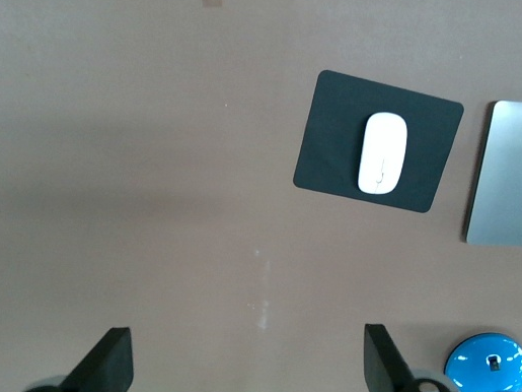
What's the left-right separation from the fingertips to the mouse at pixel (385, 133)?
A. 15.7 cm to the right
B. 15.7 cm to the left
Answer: A.
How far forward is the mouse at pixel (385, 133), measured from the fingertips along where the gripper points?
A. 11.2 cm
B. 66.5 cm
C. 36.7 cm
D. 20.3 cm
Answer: C.
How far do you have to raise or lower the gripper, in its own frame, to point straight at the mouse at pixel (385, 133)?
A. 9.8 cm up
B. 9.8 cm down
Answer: A.
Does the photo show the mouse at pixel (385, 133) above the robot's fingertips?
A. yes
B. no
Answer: A.
